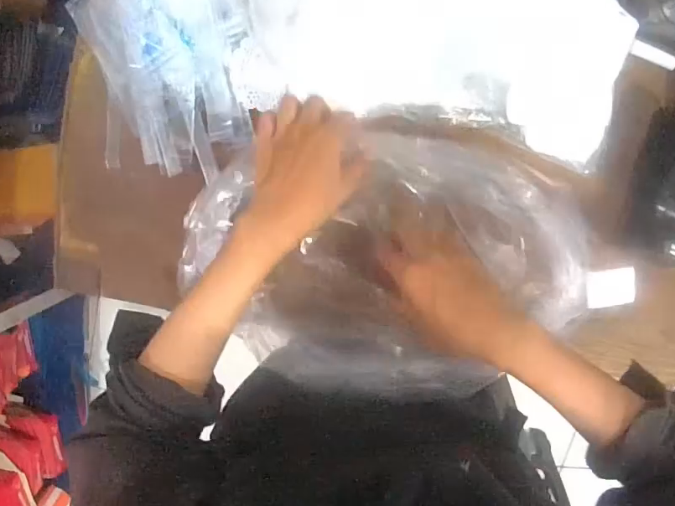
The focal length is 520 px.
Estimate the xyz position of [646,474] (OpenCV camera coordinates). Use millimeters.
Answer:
(230, 163, 309)

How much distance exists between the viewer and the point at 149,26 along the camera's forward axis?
456mm

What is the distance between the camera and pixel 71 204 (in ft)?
1.683

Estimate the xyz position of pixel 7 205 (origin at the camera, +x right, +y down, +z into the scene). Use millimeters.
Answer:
(-843, -136, 1119)

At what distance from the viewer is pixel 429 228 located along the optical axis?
0.486 meters

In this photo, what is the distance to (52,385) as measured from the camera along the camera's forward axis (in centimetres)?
132.2

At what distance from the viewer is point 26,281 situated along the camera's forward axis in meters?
1.226

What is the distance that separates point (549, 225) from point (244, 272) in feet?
0.830

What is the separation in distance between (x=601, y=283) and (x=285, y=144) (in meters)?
0.365

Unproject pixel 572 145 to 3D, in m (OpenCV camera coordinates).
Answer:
(0.236, -0.113, 0.479)

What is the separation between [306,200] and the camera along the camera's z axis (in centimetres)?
38.6

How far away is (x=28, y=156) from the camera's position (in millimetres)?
1088

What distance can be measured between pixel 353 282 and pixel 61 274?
335 mm

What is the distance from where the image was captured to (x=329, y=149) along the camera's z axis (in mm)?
404

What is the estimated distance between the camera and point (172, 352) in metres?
0.346
